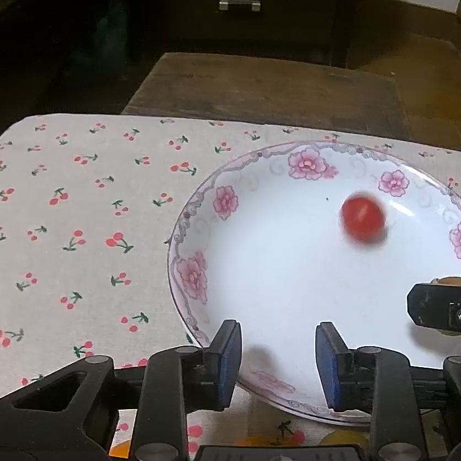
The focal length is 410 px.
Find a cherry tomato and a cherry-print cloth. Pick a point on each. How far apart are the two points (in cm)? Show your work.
Cherry tomato: pixel (363, 217), depth: about 24.8 cm
Cherry-print cloth: pixel (23, 250), depth: about 22.9 cm
Offset across the image: about 21.6 cm
Depth offset = 24.8 - 22.9 = 1.9 cm
Total distance = sqrt(offset across the image^2 + depth offset^2) = sqrt(21.6^2 + 1.9^2) = 21.7 cm
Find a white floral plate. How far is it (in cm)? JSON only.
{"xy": [194, 273], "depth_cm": 21.0}
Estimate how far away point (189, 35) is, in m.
0.891
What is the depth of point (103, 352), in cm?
19.5
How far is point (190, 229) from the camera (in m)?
0.220
